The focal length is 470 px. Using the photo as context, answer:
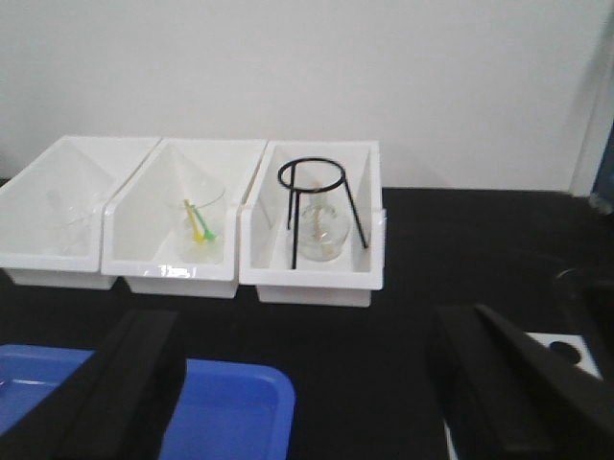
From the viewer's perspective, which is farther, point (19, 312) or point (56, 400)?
point (19, 312)

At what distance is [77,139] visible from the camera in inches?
28.13

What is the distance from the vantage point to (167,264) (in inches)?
20.74

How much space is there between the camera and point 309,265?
598 mm

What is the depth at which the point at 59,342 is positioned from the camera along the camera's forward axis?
528 millimetres

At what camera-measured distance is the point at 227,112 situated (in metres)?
0.720

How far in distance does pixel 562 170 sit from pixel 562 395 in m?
0.711

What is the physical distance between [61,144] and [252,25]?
1.073 feet

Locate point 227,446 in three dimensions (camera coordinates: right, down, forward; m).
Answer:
(-0.070, 0.203, 0.418)

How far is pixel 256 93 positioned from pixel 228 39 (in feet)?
0.270

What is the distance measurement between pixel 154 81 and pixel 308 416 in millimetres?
524

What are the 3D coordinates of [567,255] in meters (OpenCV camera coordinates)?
(0.327, 0.050, 0.599)

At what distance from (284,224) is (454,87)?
29.8 centimetres

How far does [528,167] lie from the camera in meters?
0.700

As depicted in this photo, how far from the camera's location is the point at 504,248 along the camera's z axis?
616 mm

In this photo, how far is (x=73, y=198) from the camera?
2.267 ft

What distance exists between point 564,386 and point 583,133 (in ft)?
2.261

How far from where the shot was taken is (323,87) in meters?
0.676

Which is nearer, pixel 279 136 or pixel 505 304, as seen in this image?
pixel 505 304

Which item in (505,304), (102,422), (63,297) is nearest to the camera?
(102,422)

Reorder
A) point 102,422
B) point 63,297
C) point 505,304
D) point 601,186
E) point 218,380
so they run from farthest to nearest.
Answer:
point 601,186, point 63,297, point 505,304, point 218,380, point 102,422

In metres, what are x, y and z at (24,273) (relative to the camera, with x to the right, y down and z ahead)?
(-0.353, 0.072, 0.594)
